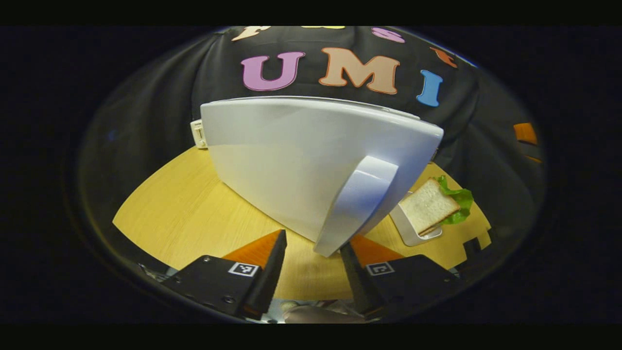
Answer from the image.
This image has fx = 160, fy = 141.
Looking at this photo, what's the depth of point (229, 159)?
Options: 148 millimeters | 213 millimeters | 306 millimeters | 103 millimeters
213 millimeters
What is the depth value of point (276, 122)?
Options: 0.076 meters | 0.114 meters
0.114 meters
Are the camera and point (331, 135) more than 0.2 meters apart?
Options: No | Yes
No
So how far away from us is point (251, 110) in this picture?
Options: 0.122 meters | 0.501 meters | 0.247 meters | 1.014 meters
0.122 meters
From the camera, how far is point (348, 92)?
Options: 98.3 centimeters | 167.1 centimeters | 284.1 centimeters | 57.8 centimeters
57.8 centimeters
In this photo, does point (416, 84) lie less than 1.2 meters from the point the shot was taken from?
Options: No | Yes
Yes
